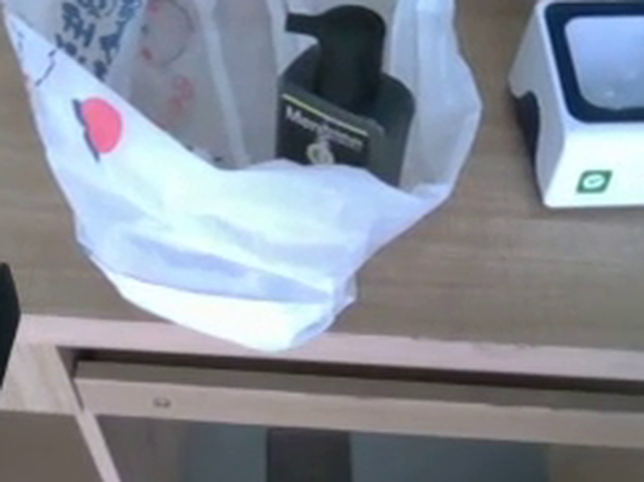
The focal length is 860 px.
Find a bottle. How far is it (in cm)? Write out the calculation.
Pixel: (346, 103)
Edge pixels: (280, 85), (413, 99)
Size in pixels = √((413 - 280)² + (99 - 85)²) = 134 px
Physical size ≈ 6.4 cm
Depth = focal length · physical size / size in pixels = 860 · 6.4 / 134 = 41.1 cm
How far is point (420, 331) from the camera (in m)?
0.46
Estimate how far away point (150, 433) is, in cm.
87.7
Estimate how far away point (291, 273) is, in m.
0.42
